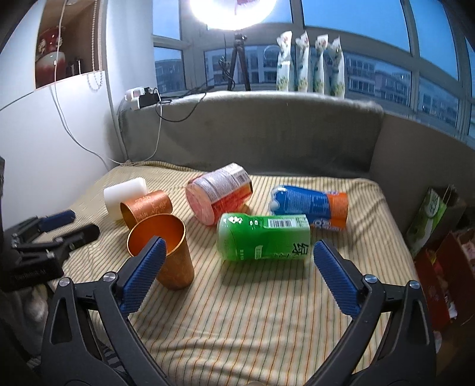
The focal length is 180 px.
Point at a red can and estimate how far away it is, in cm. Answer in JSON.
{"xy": [220, 193], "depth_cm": 27.9}
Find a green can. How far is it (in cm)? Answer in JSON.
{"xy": [264, 237], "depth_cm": 21.5}
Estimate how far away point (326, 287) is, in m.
0.191
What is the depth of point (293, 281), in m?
0.208
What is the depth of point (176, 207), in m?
0.366
